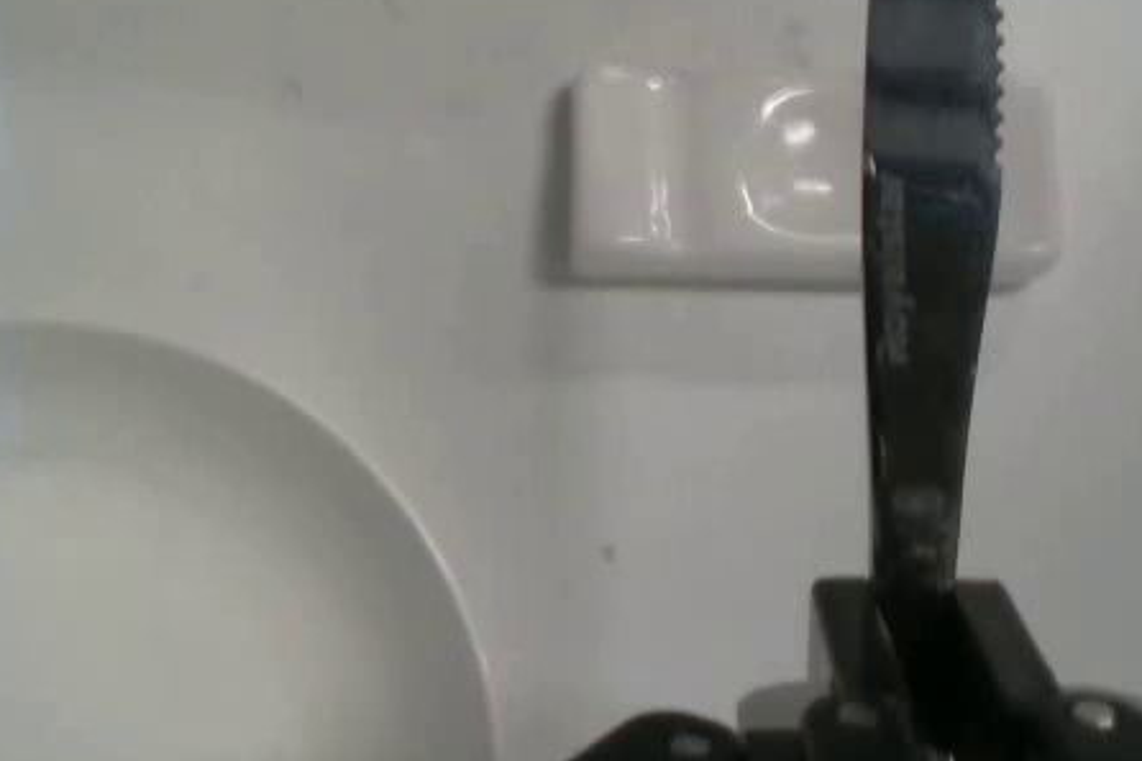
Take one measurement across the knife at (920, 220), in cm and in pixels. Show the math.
Physical size: about 1.4 cm
Edge pixels: (864, 219), (997, 222)
Size in pixels = sqrt((997 - 864)^2 + (222 - 219)^2) = 133 px
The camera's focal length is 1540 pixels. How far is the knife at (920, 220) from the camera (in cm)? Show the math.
Depth = focal length * physical size / size in pixels = 1540 * 1.4 / 133 = 16.2 cm
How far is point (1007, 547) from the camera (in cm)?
33.9
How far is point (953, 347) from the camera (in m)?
0.168
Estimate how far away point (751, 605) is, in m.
0.332
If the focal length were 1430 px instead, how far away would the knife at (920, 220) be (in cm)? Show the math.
Depth = focal length * physical size / size in pixels = 1430 * 1.4 / 133 = 15.1 cm
